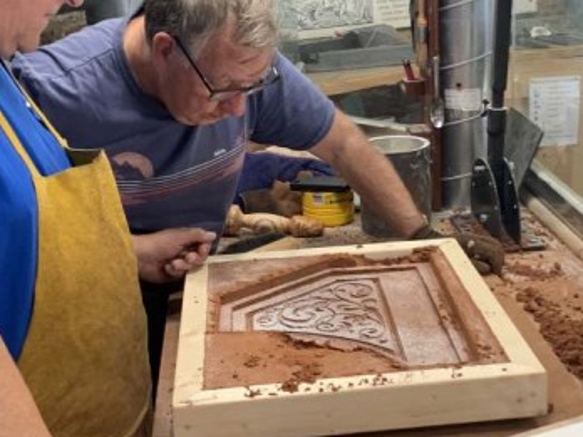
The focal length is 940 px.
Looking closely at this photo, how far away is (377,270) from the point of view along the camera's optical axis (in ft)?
5.72

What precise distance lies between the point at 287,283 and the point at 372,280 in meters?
0.16

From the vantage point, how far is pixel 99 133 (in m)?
1.88

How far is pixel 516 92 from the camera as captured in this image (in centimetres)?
267

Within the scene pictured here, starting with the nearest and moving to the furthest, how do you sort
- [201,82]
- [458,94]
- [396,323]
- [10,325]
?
[10,325] → [396,323] → [201,82] → [458,94]

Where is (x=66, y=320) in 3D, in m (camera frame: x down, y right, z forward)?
(0.14, -0.31, 1.31)

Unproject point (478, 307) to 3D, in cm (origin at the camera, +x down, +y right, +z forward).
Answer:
(15, 31, 152)

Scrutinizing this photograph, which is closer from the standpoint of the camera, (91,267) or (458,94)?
(91,267)

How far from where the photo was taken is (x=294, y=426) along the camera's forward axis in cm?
131

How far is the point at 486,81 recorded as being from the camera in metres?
2.26

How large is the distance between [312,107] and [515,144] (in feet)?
1.73

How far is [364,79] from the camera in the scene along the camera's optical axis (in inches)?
130

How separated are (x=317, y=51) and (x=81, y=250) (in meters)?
2.40

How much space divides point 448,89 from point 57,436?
1.29 meters

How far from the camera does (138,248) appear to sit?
1802 mm

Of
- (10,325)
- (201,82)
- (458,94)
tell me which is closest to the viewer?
(10,325)

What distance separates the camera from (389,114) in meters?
3.11

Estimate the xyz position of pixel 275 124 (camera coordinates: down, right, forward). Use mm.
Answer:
(-210, -34, 2120)

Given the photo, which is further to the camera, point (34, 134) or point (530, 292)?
point (530, 292)

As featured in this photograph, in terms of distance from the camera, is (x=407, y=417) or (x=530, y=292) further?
(x=530, y=292)

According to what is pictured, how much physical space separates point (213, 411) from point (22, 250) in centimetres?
33

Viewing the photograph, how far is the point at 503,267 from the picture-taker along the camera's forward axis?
1.92 metres

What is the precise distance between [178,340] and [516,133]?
1.10m
